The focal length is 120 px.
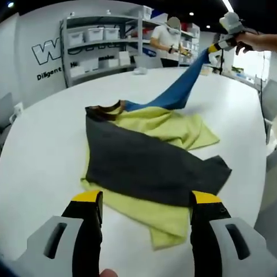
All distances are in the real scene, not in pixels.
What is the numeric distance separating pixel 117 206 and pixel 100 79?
0.958 meters

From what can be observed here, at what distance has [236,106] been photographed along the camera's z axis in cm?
44.5

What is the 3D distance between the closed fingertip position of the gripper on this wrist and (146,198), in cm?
6.3

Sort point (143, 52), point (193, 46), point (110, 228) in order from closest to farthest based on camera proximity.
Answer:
point (110, 228), point (143, 52), point (193, 46)

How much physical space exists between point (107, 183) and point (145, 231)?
3.90 inches

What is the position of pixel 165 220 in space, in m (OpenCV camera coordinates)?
(0.035, 0.116, 0.141)

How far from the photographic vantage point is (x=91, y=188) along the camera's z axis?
7.34 inches

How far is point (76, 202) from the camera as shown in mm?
82

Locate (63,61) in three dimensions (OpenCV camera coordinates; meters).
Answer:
(-1.501, -1.475, 1.721)

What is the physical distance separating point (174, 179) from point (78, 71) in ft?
7.048

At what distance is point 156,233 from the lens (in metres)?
0.128

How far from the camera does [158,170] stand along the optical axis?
0.672 feet

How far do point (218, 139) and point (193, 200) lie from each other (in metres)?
0.246

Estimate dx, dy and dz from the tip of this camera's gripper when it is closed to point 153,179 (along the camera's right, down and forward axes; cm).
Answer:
(1.7, 1.7, 6.9)

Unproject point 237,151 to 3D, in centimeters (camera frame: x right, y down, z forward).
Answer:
(24.6, 3.3, 23.2)

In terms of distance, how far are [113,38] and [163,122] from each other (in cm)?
227.7

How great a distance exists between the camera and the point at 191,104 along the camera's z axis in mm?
439

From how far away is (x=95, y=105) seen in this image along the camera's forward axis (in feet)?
1.508

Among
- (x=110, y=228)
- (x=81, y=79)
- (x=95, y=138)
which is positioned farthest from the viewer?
(x=81, y=79)

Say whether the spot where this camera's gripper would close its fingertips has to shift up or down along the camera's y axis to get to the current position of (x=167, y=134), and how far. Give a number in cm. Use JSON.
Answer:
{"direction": "up", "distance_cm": 5.8}

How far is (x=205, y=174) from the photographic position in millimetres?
191

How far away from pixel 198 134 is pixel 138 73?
2.868 ft

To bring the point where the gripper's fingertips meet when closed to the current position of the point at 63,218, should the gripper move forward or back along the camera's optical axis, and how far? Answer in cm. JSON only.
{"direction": "back", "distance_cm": 6.8}

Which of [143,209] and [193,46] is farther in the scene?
[193,46]

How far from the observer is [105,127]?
0.281 metres

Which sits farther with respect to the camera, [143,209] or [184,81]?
[184,81]

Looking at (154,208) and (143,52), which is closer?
(154,208)
